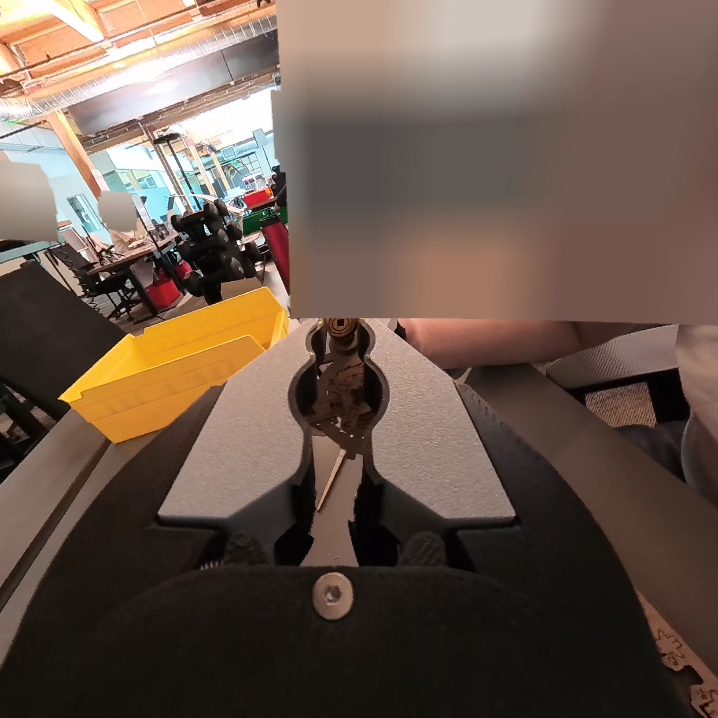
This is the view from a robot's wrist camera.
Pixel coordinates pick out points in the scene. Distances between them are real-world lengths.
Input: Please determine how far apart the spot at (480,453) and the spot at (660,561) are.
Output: 23.3cm.
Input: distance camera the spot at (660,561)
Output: 22.3cm.
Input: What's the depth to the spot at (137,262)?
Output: 408.5cm.
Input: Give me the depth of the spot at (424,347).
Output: 38.1cm.
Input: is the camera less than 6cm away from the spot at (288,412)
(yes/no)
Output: No.
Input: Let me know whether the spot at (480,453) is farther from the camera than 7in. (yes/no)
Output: No.
